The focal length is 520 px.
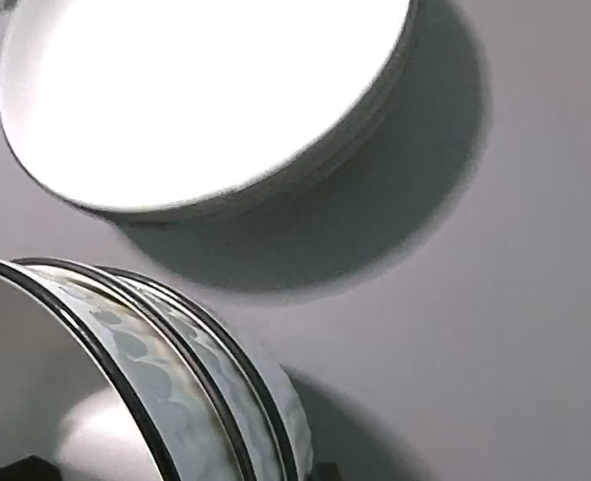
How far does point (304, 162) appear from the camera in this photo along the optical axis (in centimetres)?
15.3

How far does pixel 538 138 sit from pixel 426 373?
0.305 ft

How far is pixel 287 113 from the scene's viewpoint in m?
0.189

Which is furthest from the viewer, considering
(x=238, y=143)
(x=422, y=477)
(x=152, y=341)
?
(x=238, y=143)

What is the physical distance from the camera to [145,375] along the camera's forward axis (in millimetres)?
83

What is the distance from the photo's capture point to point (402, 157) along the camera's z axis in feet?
0.601

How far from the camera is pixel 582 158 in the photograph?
165 mm

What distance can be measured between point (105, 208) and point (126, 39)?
99mm

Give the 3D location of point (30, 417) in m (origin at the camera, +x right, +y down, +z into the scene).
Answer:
(-0.076, 0.048, 0.128)

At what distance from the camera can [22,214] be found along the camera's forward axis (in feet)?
0.751

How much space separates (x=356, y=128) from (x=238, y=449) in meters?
0.103

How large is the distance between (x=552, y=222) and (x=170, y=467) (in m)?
0.148

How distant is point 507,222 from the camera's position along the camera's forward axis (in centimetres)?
16.9

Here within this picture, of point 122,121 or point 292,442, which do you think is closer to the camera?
point 292,442

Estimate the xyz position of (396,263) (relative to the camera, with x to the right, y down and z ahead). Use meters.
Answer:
(0.035, 0.007, 0.177)

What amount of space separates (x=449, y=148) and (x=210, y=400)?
128 mm

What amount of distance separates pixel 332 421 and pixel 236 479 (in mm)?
92

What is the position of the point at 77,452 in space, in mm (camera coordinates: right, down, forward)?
(-62, 58, 129)

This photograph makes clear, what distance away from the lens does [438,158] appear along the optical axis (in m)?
0.180

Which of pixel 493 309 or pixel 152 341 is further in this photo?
pixel 493 309

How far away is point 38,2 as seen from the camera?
0.643ft

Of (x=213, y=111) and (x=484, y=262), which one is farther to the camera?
(x=213, y=111)

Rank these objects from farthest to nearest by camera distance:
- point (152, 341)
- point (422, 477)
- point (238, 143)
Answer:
point (238, 143)
point (422, 477)
point (152, 341)
